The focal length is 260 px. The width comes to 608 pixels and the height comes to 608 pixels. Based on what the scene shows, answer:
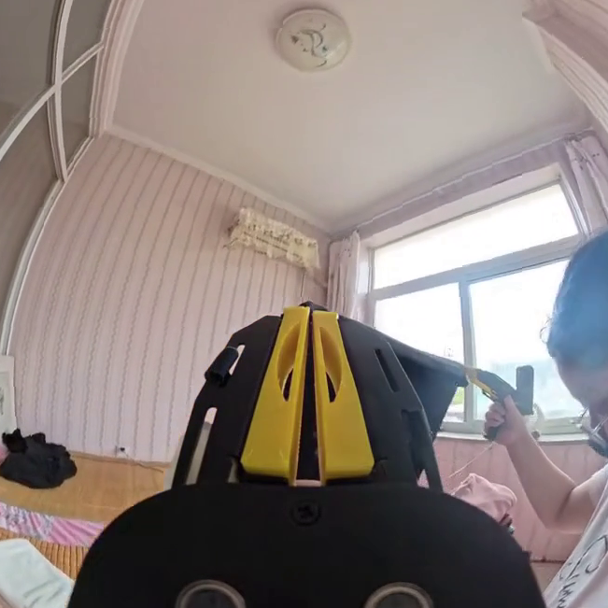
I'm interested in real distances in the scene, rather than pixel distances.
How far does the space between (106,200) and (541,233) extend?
3.935 m

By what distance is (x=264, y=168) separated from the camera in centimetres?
260.4

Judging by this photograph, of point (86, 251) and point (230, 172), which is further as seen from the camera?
point (230, 172)

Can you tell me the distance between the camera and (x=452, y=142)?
1971mm

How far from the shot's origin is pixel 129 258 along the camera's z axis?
1928mm

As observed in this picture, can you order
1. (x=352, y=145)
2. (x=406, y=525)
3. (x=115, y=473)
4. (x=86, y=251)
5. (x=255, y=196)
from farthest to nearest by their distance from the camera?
(x=255, y=196) > (x=352, y=145) > (x=86, y=251) > (x=115, y=473) > (x=406, y=525)

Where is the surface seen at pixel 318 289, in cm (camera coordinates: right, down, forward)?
(17.0, -18.2, 321.3)

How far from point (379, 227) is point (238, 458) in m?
3.239

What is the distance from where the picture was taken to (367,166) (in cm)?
245.8

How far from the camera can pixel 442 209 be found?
2.451 metres

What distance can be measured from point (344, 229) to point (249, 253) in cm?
141.1

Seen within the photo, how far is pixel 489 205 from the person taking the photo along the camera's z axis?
7.261 ft

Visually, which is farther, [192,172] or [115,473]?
[192,172]

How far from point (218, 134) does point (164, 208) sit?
87.3 centimetres

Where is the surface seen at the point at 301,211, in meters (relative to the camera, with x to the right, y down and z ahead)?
(-0.041, -1.184, 3.270)

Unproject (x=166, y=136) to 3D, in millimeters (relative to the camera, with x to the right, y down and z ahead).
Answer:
(-1388, -1667, 2130)

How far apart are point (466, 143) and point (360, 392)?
2854mm

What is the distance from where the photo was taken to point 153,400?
1.812 m

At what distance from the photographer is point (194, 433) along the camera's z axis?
68 millimetres

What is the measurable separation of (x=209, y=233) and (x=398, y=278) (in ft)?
7.110

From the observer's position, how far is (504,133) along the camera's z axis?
5.527 feet

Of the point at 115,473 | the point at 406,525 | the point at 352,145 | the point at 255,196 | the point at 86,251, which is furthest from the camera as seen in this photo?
the point at 255,196

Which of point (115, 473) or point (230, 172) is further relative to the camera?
point (230, 172)
